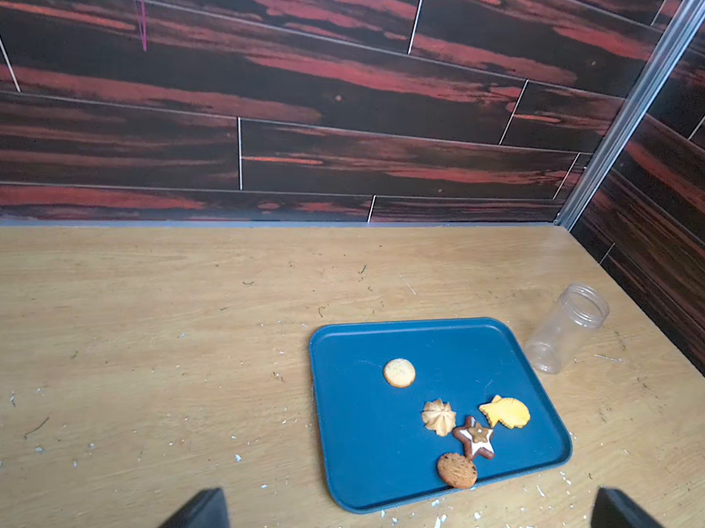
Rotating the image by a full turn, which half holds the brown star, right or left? right
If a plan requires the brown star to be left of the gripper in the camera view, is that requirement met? no
